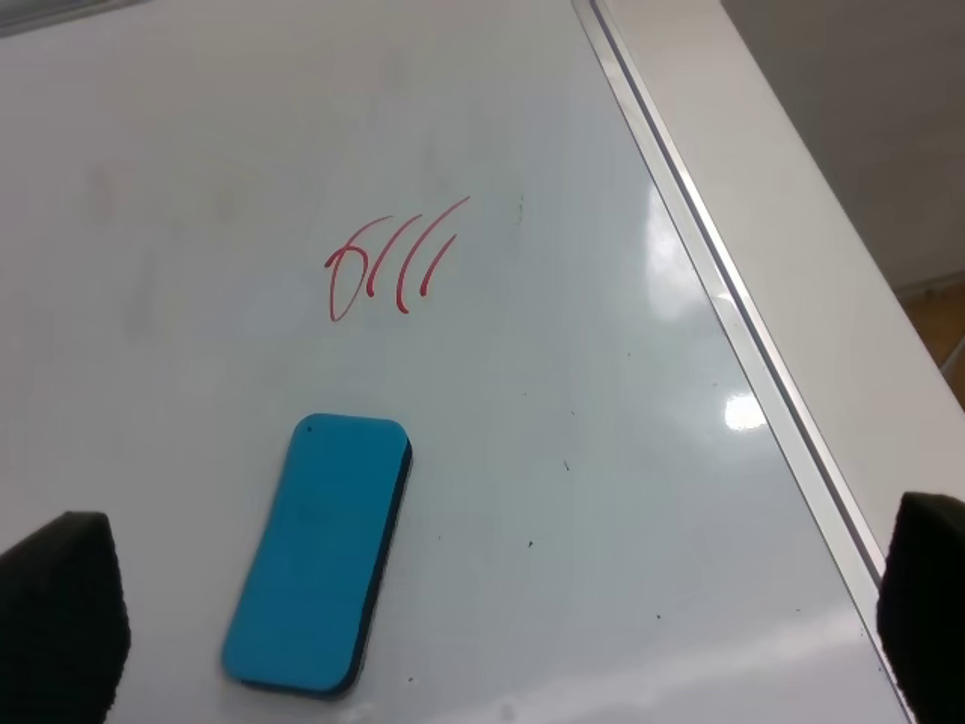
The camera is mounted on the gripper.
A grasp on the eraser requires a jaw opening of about 0.055 metres.
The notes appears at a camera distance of 0.480 metres.
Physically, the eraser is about 0.121 metres in length.
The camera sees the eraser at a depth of 0.375 metres.
